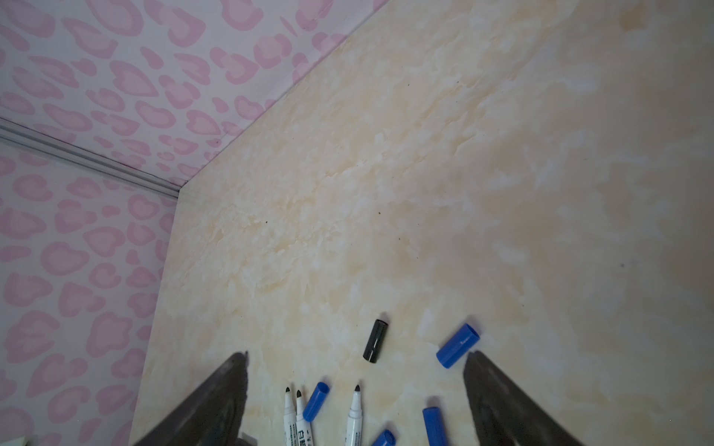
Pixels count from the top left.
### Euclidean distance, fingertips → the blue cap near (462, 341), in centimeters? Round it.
13 centimeters

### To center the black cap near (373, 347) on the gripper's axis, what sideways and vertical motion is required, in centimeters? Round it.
right by 2 centimeters; down by 11 centimeters

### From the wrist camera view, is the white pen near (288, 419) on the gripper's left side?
yes

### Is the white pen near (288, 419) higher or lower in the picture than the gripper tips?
lower

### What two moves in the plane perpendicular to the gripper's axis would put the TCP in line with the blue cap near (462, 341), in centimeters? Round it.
right by 8 centimeters; down by 7 centimeters

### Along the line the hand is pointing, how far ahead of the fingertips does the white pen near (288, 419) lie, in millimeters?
90 millimeters

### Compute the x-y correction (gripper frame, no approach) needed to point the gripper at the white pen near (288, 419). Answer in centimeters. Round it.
left by 7 centimeters; down by 21 centimeters

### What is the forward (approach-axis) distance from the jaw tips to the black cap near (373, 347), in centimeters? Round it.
10 centimeters

